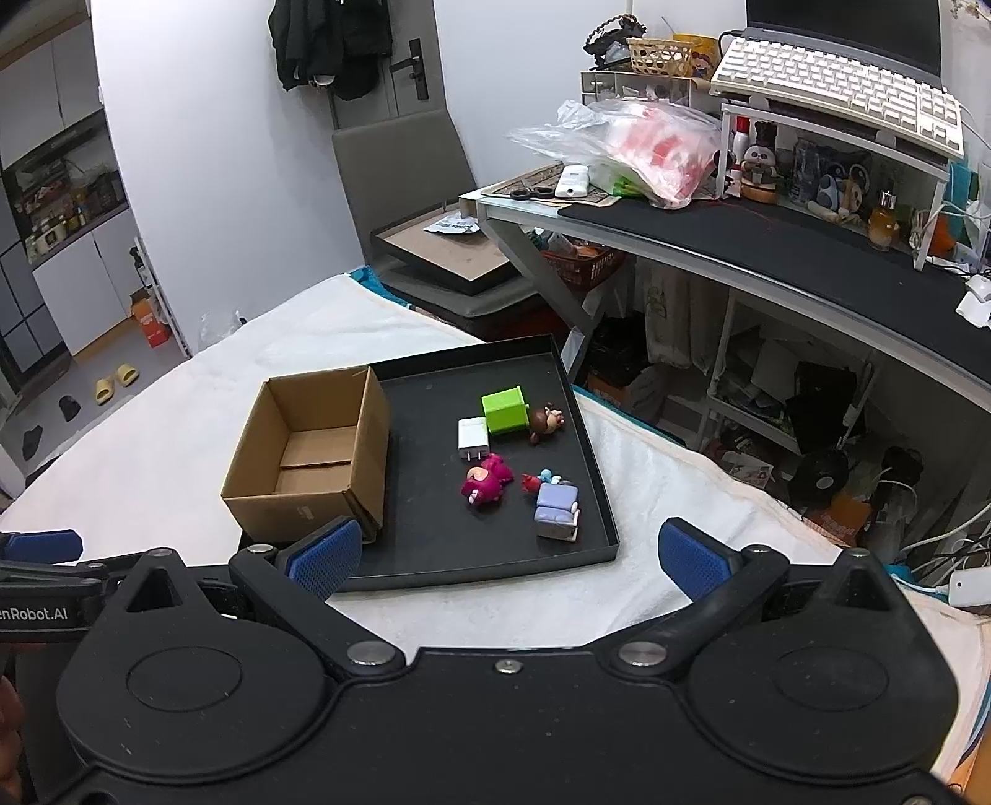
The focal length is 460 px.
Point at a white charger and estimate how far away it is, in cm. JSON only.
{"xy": [472, 437], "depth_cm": 54.9}
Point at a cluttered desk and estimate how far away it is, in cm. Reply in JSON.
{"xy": [775, 248], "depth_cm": 43.2}
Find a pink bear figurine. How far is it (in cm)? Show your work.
Position in the image: (487, 483)
Edges: (472, 467), (502, 498)
Apparent size = √((502 - 472)² + (498 - 467)²) = 43 px
Real size ≈ 4.6 cm
Distance = focal length × real size / apparent size = 460 × 4.6 / 43 = 49.2 cm
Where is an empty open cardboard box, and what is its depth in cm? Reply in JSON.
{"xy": [310, 496], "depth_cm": 39.8}
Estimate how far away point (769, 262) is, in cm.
40.4
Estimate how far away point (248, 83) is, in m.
1.22
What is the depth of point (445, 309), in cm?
87.9
